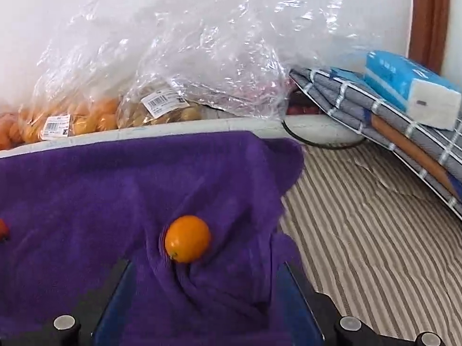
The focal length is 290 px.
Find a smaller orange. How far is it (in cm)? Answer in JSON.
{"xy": [189, 236], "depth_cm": 20.3}
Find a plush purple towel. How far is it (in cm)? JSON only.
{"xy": [78, 208], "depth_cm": 26.7}
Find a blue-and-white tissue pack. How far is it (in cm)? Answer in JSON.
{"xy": [406, 85], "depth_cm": 26.9}
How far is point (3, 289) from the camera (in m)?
0.20
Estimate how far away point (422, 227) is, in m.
0.22
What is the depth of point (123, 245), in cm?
22.9
